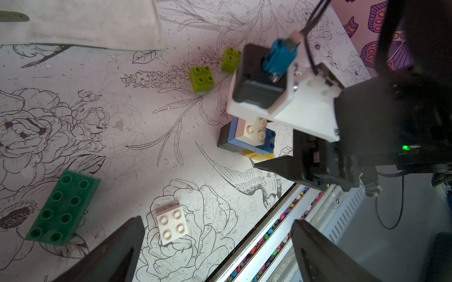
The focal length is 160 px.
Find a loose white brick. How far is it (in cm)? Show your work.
Location: (171, 224)
Edge pixels: (158, 227), (185, 221)
Apparent size = √((185 − 158)² + (227 − 221)²) = 28 px
Actual size ≈ 3.1 cm
Distance = focal length × actual size / apparent size = 160 × 3.1 / 28 = 17.7 cm
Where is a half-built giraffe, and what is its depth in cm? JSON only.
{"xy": [254, 137], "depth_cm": 19.1}
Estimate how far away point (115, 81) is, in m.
0.218
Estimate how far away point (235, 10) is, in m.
0.328
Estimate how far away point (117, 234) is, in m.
0.078
